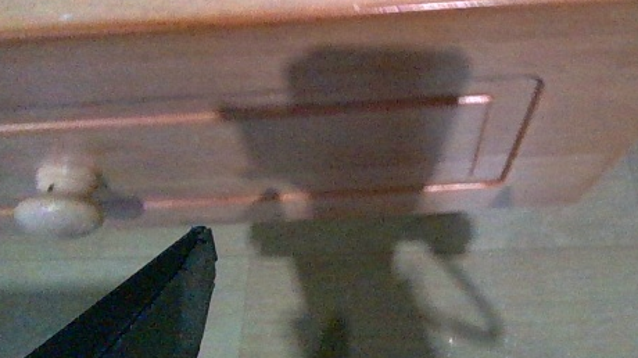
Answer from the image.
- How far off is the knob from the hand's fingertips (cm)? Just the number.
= 13
